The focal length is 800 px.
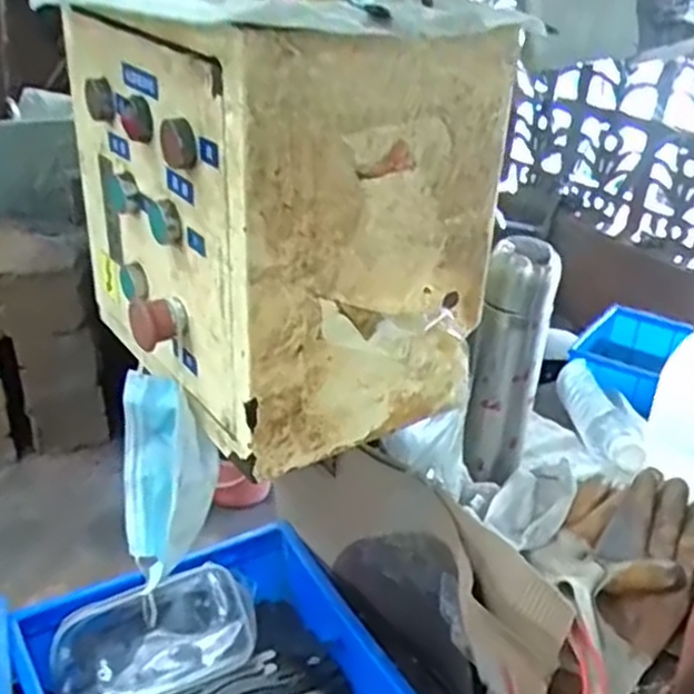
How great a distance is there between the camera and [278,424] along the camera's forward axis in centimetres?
53.4

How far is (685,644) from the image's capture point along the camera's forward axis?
555 mm

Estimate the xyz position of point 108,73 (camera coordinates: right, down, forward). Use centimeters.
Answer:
(-16.3, -18.7, 56.1)

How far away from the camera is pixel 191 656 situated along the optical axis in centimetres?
80.3

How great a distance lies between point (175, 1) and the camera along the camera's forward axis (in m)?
0.438

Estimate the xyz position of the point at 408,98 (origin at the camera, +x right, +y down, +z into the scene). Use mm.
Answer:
(37, -148, 482)

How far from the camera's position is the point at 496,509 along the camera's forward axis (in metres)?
0.647

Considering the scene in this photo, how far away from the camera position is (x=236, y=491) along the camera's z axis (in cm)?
188.7

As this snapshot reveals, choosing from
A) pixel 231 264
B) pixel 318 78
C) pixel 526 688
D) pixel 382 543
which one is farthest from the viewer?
pixel 382 543

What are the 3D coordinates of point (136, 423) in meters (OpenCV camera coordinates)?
(-0.164, 0.059, 0.630)

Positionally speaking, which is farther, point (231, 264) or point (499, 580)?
point (499, 580)

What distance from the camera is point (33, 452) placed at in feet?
6.898

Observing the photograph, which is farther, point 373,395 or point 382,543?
point 382,543

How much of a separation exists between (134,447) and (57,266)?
4.399 ft

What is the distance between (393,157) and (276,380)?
158mm

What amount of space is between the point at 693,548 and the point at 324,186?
40.6 centimetres

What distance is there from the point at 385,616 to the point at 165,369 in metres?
0.367

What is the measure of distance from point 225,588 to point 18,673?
0.677 feet

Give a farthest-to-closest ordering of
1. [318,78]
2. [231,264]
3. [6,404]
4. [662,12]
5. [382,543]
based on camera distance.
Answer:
[662,12]
[6,404]
[382,543]
[231,264]
[318,78]

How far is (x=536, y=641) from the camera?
56.0cm

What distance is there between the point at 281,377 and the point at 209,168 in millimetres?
136

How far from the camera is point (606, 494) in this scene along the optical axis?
0.675 meters

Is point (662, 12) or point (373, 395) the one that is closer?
point (373, 395)
